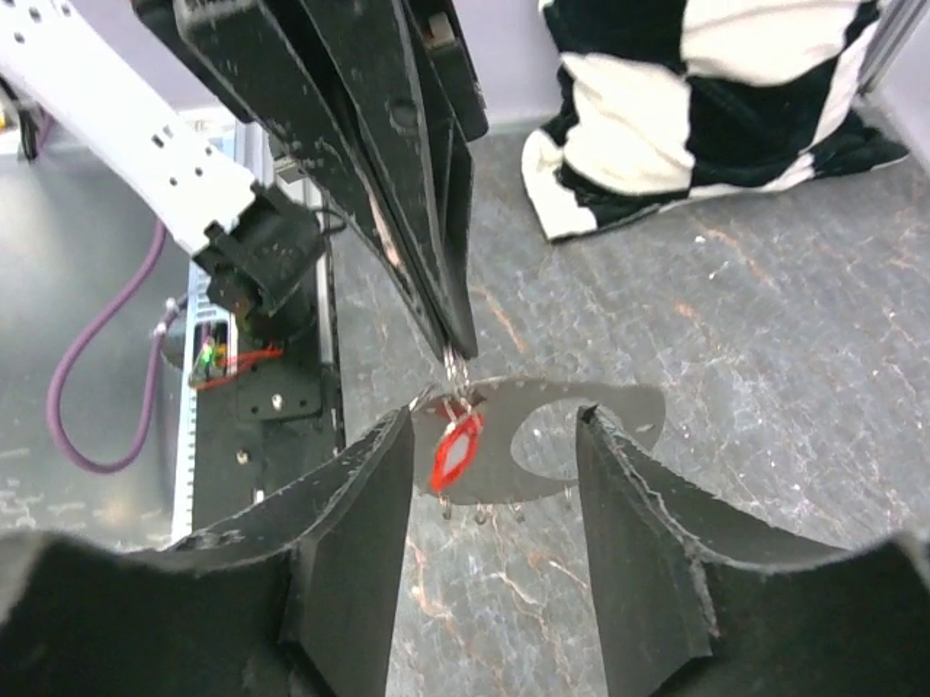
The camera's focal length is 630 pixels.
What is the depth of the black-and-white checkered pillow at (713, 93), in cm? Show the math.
Physical size ~ 30.4 cm
Opposite edges: (552, 119), (859, 71)
Apparent size = sqrt((859 - 552)**2 + (119 - 71)**2) = 311 px
Depth = focal length * physical size / apparent size = 630 * 30.4 / 311 = 61.6 cm
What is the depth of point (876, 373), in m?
0.59
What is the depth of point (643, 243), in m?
0.65
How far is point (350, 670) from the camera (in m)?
0.09
